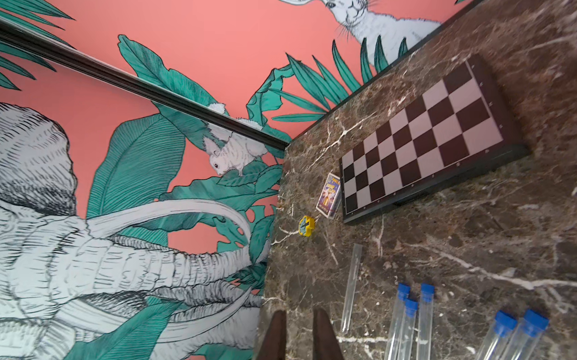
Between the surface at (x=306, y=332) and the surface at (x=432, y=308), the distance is 0.306 meters.
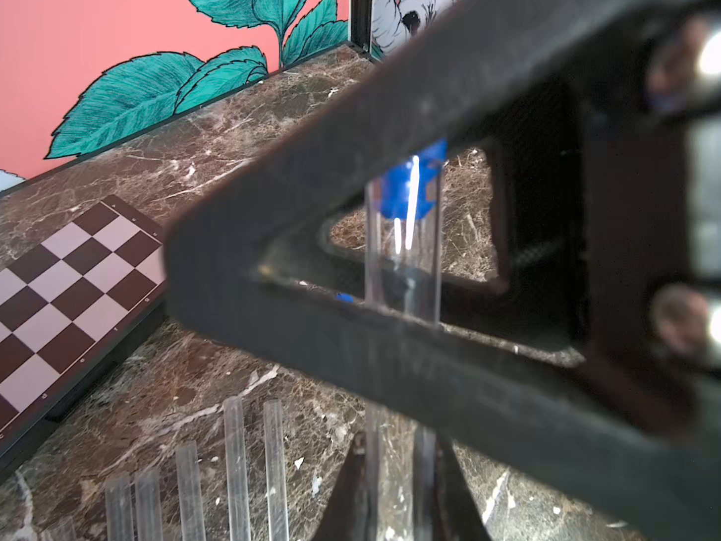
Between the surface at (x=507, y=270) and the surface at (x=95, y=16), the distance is 0.564 meters.
